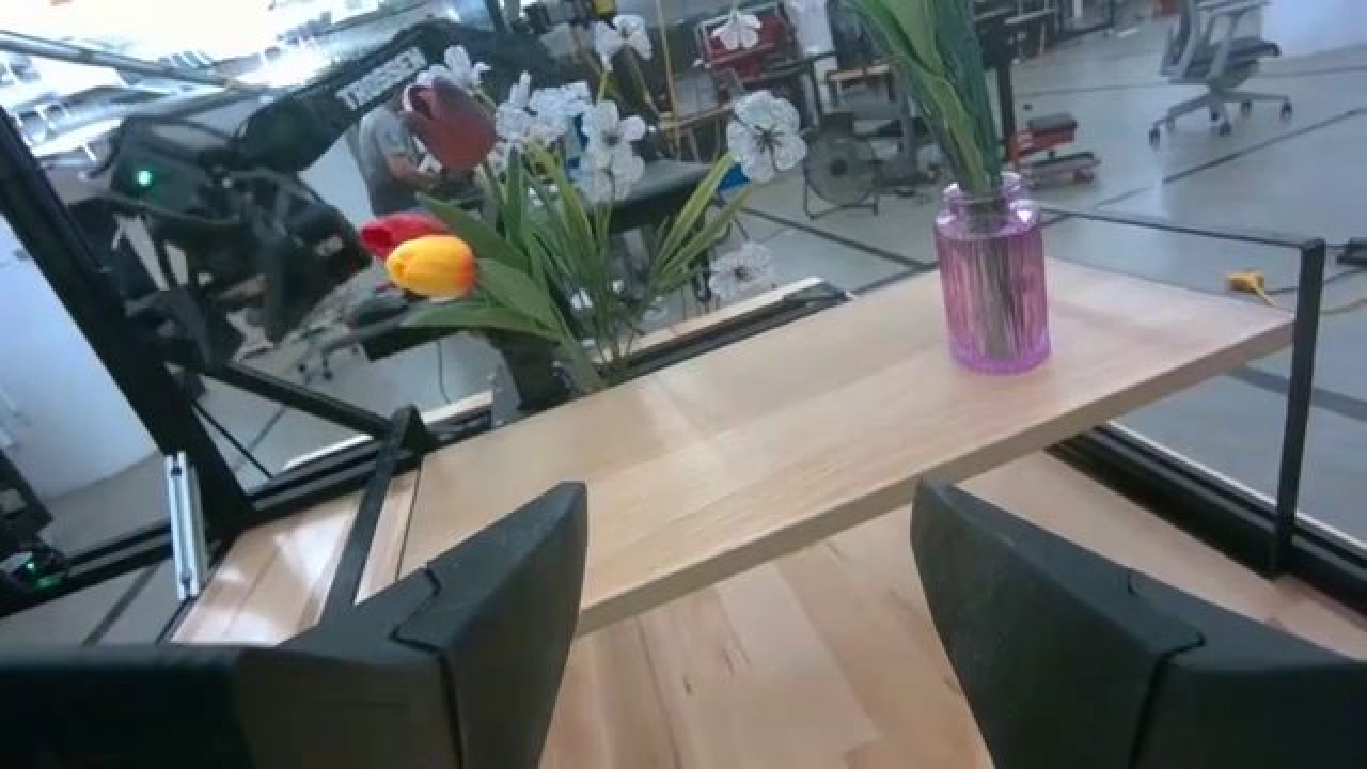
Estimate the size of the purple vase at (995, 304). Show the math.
Real size ≈ 7.8 cm
Edge pixels: (984, 197), (1003, 371)
Size in the image = √((1003 − 984)² + (371 − 197)²) = 175 px
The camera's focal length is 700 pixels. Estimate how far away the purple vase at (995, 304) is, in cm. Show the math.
Depth = focal length × real size ÷ size in the image = 700 × 7.8 ÷ 175 = 31.2 cm
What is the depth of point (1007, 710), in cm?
8.1
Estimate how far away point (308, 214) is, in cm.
53.7
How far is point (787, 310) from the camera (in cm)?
84.7
